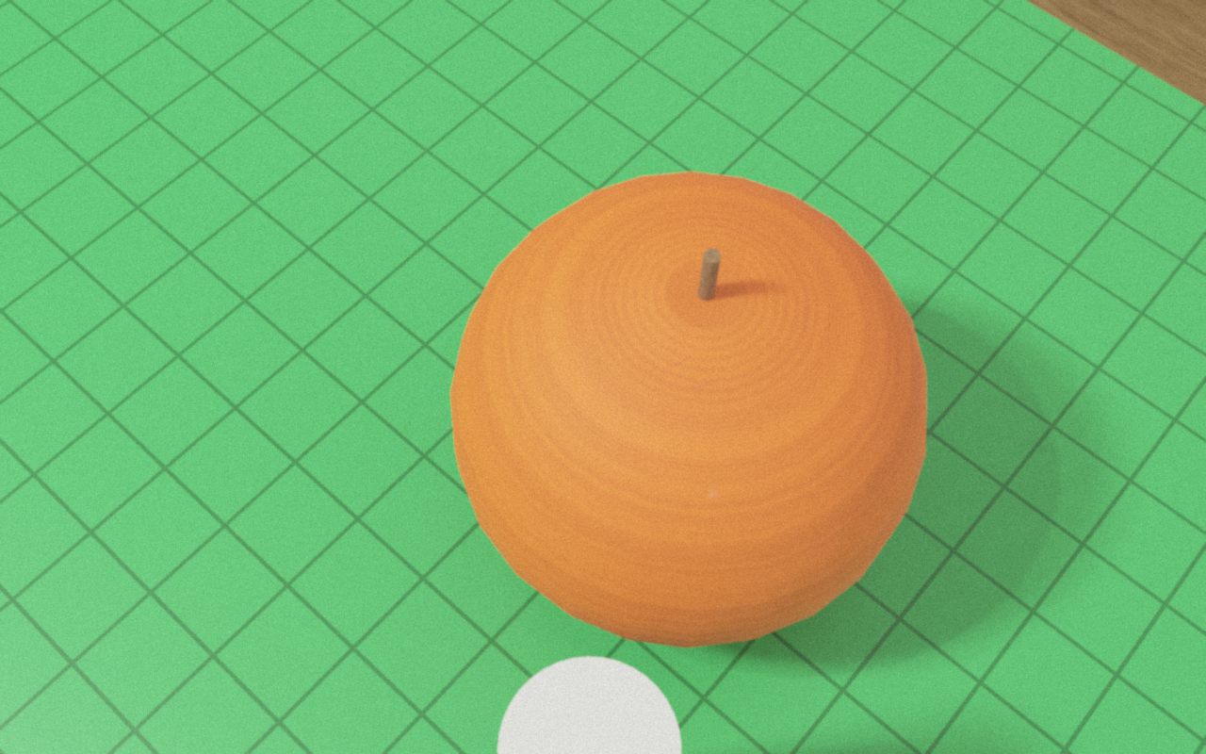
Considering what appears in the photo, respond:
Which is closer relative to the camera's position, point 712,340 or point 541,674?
point 541,674

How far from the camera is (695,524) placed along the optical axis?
0.18 m

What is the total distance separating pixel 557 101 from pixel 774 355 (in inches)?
5.40

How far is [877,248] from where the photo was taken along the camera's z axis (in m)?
0.28

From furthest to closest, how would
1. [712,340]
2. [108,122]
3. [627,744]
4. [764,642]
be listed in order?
[108,122]
[764,642]
[712,340]
[627,744]

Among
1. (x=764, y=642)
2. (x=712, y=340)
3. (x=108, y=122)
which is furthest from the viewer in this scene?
(x=108, y=122)

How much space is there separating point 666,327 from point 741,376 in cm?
1.3

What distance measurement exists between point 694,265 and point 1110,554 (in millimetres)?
117

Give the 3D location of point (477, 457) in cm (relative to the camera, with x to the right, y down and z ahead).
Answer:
(-2.0, 1.3, 19.4)

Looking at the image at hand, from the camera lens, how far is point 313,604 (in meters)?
0.24

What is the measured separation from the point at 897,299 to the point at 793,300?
2.5 cm

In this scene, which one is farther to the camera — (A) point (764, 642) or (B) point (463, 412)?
(A) point (764, 642)

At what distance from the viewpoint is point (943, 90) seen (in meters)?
0.30

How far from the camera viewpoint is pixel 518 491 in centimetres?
18.8

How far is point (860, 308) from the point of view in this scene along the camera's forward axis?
0.19 meters

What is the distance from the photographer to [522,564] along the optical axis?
7.78 inches

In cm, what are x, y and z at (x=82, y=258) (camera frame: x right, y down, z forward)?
(-11.5, -2.6, 27.2)

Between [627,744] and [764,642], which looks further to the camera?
[764,642]

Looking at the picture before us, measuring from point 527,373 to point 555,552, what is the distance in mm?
28

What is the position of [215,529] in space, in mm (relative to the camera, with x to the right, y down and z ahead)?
(-76, 30, 243)

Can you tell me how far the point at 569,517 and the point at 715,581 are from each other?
2.4 centimetres

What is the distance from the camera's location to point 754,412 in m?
0.18

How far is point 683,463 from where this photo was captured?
17.6cm
